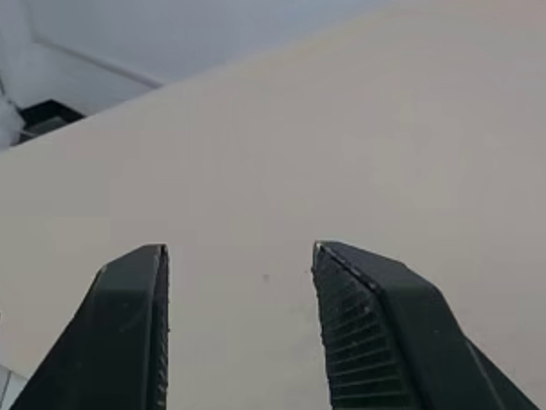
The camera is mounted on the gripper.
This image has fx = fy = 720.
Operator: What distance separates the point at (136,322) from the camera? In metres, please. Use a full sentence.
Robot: The z-distance from the camera to the point at (136,322) is 0.073 metres.
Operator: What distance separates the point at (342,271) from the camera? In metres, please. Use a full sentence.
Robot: The z-distance from the camera to the point at (342,271) is 0.090 metres.
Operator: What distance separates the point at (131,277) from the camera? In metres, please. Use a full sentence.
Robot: The z-distance from the camera to the point at (131,277) is 0.083 metres.
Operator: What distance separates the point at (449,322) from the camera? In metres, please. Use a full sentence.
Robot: The z-distance from the camera to the point at (449,322) is 0.076 metres.
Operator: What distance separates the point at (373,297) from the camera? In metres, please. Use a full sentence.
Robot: The z-distance from the camera to the point at (373,297) is 0.080 metres.
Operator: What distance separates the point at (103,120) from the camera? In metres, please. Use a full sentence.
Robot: The z-distance from the camera to the point at (103,120) is 0.633 metres.
